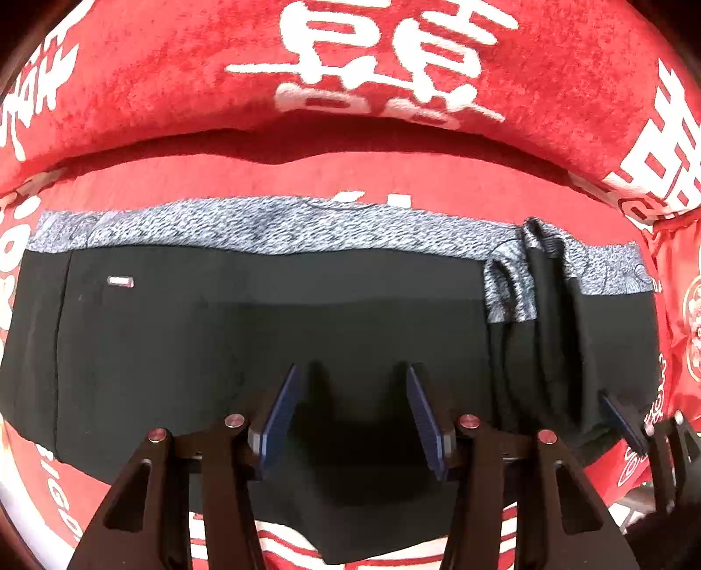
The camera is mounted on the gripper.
Depth of the black pants at <218, 342> from the viewer (centimeters)? Round it. Just the number. 14
If I'm looking through this camera, how far away is the grey patterned strip at <262, 228> (centimeters)? Round it. Just the number. 15
What's the spatial distance between the grey patterned strip at <262, 228> and the red sofa backrest at <350, 88> (centimeters)? Round it. Just the number. 11
How much further from the lens than the spot at pixel <306, 366> is the spot at pixel <487, 215> (centimeters)? Round it. Just the number. 6
the depth at the red sofa backrest at <350, 88> (centimeters)? Round it. Just the number. 14
